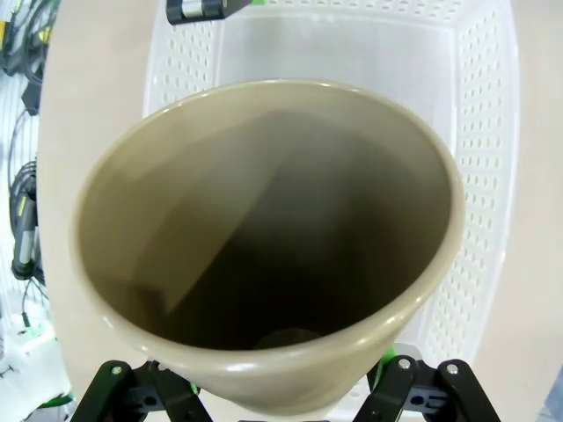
(1) Between point column 216, row 40 and the basket @ column 487, row 132, what's closest to the camera?
Solution: The basket @ column 487, row 132 is in front.
(2) How far off is point column 88, row 378 from the basket @ column 487, row 132, in centimeters?
Solution: It comes to 48.3 cm.
(3) which is nearer, point column 486, row 262 or point column 433, row 317
Solution: Should be point column 486, row 262.
(4) Compute the norm of the vector from point column 216, row 40 to point column 486, row 262. Report lengths in centimeters.
Solution: About 24.6 cm, straight-line.
(5) Can you measure point column 352, row 32 to point column 433, row 317, in centimeters?
Solution: Around 23.1 cm, point to point.
(6) Estimate the distance between the camera and point column 88, row 378. Report lengths in centimeters.
Solution: 32.2 cm, roughly.
